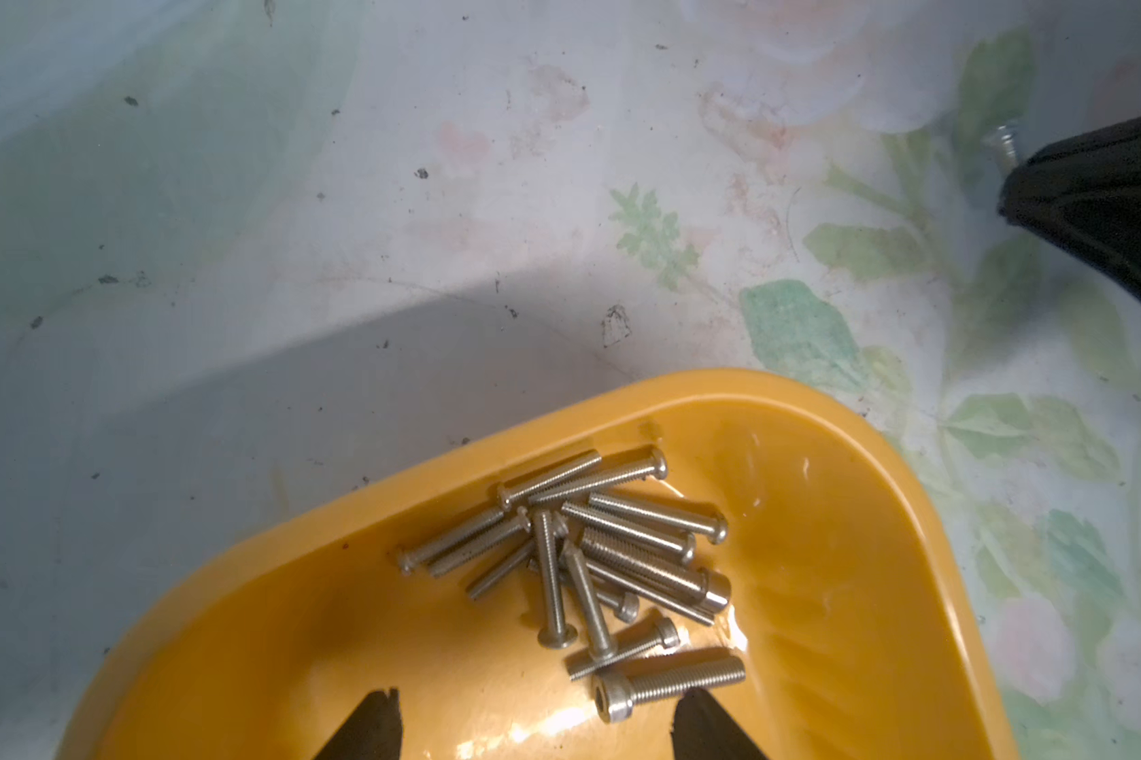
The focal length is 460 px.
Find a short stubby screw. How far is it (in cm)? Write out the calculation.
Pixel: (520, 491)
Opposite edges: (496, 500), (596, 450)
Apparent size = sqrt((596 - 496)^2 + (500 - 450)^2) = 112 px
True size: about 3.2 cm
Distance = focal length * true size / apparent size = 460 * 3.2 / 112 = 13.1 cm
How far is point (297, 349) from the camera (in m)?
0.13
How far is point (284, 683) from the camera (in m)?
0.12
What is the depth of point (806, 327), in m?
0.15
